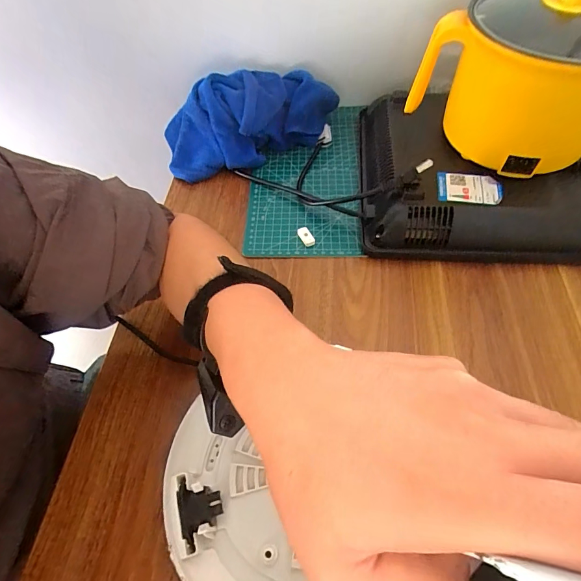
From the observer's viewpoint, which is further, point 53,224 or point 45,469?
point 45,469

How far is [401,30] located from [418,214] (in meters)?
0.324

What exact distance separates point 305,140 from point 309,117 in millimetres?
30

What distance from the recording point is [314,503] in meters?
0.130

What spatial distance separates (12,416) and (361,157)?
47.6 cm

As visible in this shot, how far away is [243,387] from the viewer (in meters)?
0.179

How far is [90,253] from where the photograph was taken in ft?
0.833

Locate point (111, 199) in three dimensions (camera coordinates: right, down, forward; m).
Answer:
(-0.137, -0.070, 0.283)

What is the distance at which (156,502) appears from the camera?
0.297m

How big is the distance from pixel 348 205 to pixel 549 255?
0.747 feet

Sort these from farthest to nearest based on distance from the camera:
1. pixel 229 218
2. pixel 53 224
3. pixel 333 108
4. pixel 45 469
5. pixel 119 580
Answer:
pixel 333 108 > pixel 229 218 > pixel 45 469 > pixel 119 580 > pixel 53 224

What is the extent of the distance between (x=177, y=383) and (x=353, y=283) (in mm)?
210

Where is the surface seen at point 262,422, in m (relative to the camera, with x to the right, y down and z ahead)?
(-0.012, 0.059, 0.165)

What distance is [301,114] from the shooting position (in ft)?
1.630

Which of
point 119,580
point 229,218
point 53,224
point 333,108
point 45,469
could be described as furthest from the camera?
point 333,108

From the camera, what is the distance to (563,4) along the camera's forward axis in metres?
0.323

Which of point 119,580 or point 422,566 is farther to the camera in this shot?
point 119,580

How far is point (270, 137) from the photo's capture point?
505 mm

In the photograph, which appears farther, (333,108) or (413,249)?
(333,108)

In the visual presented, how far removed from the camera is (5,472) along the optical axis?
0.268 metres

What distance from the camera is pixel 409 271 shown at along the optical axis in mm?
403

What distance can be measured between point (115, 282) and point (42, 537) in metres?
0.211

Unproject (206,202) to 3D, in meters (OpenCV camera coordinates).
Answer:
(-0.113, -0.118, 0.496)
